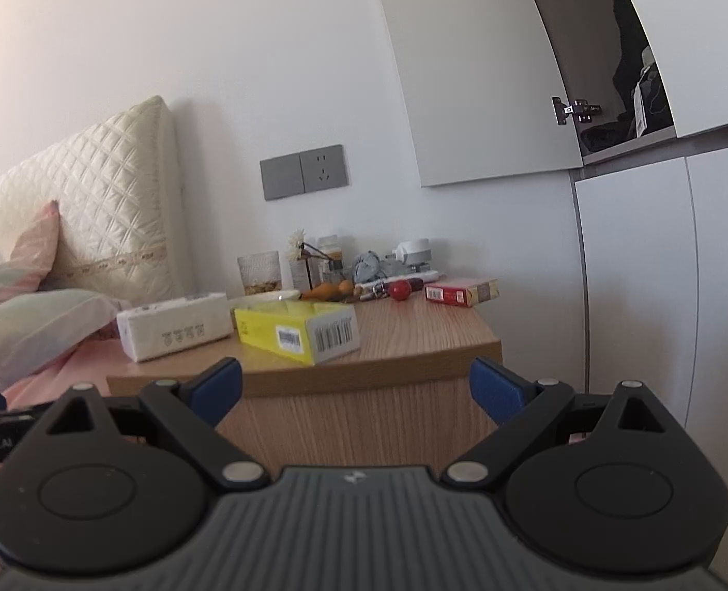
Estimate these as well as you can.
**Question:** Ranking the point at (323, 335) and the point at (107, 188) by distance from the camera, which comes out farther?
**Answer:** That's the point at (107, 188).

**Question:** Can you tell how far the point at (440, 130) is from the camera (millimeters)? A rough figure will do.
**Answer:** 681mm or so.

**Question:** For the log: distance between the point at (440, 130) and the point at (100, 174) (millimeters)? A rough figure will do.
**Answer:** The distance is about 699mm.

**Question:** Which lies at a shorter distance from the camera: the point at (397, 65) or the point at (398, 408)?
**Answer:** The nearer one is the point at (398, 408).

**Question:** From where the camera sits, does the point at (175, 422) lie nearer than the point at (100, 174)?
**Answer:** Yes.

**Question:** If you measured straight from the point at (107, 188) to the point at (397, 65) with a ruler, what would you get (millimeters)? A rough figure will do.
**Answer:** Estimated: 636mm.

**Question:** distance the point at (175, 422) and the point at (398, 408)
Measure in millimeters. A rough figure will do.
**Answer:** Roughly 265mm.

